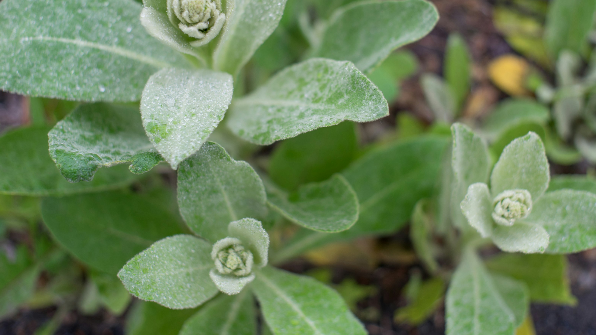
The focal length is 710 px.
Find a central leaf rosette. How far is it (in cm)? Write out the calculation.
Pixel: (239, 255)
Opposite edges: (220, 291), (256, 220)
Size in pixels = √((256 − 220)² + (291 − 220)²) = 80 px
True size ≈ 3.1 cm
Distance from the camera = focal length × true size ÷ size in pixels = 710 × 3.1 ÷ 80 = 27.5 cm
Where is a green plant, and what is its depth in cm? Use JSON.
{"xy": [589, 66], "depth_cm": 45.8}
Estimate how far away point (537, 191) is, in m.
0.294
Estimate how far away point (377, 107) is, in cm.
24.4
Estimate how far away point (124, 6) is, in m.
0.289
